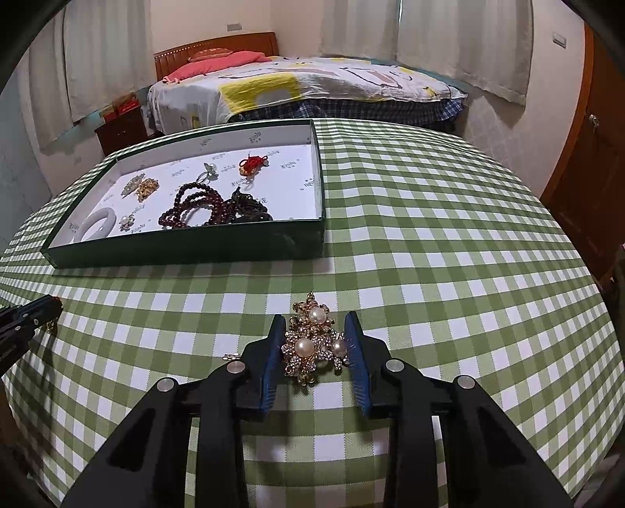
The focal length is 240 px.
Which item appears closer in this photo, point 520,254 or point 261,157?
point 520,254

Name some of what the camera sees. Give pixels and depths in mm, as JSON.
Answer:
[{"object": "gold pearl brooch", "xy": [315, 344], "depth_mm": 116}, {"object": "tray", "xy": [187, 246], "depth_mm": 151}]

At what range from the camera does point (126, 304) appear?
0.461ft

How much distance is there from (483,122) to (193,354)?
174.3 centimetres

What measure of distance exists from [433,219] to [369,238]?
0.072 meters

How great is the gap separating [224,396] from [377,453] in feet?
0.276

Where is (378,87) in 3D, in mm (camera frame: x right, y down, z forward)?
(232, -644, 691)

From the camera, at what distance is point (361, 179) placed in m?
0.240

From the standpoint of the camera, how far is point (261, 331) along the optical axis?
134mm

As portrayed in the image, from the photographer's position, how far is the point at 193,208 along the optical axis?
0.209 meters

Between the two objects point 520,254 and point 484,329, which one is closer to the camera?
point 484,329

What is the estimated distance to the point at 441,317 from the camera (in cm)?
13.7

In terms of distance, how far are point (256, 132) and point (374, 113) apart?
26.33 inches

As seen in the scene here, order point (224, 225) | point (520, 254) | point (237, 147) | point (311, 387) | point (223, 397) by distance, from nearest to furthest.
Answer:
point (223, 397)
point (311, 387)
point (224, 225)
point (520, 254)
point (237, 147)

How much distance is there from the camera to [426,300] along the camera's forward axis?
0.146 m

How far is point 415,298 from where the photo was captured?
14.7cm

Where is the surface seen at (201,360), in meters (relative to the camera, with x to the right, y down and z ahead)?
(-0.066, 0.057, 0.120)

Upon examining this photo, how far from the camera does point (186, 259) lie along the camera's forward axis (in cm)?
16.2
